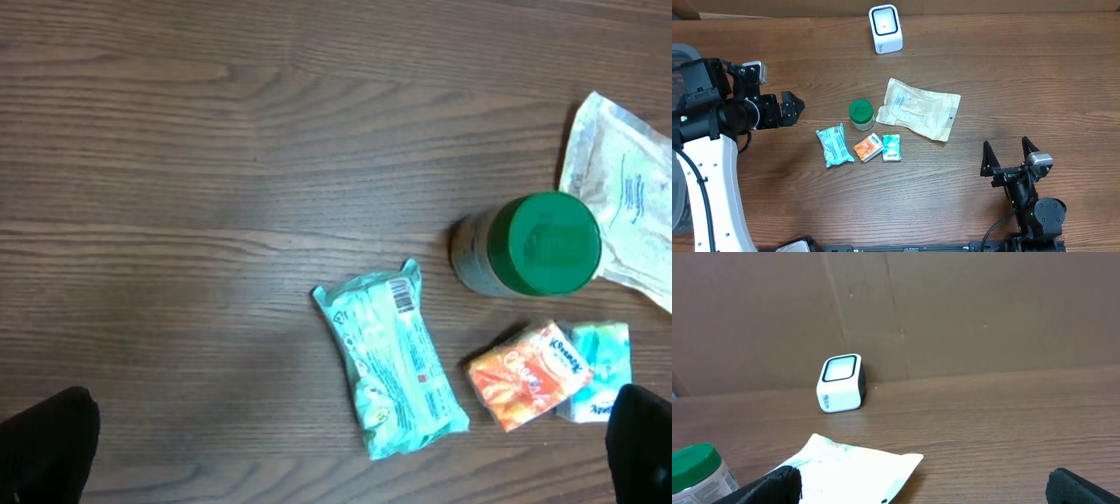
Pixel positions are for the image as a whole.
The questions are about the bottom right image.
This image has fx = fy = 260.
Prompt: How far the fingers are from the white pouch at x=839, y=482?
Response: About 10.7 inches from the white pouch at x=839, y=482.

